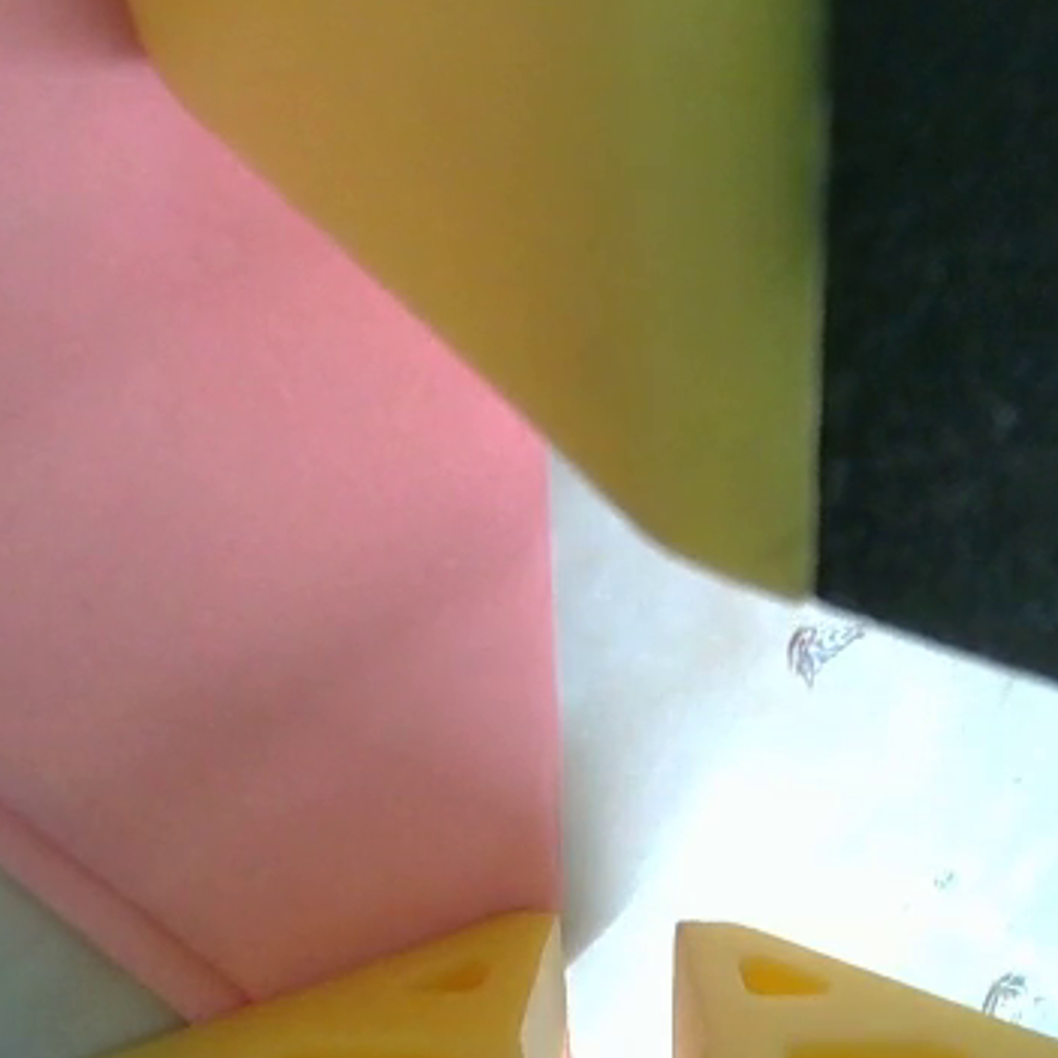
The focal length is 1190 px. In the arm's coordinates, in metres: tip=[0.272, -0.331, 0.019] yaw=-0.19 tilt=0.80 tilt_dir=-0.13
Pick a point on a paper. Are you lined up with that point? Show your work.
Paper: pixel (113, 471)
Spot straight below the gripper: (570, 942)
Offset right in the picture ≈ -0.031 m
Offset up in the picture ≈ 0.048 m
Picture right, in the arm's axes = (cos(yaw), sin(yaw)) = (cos(-0.19), sin(-0.19)) = (0.982, -0.189)
Picture up, in the arm's axes = (-sin(yaw), cos(yaw)) = (0.189, 0.982)
Move = offset right × picture right + offset up × picture up = -0.031 × (0.982, -0.189) + 0.048 × (0.189, 0.982) = (-0.021, 0.053) m
New position = tip + move = (0.272, -0.331) + (-0.021, 0.053) = (0.251, -0.278) m
Distance to move = √((-0.021)² + 0.053²) = 0.057 m
Lined up (within 0.02 m)? 0.057 ≥ 0.02, so no
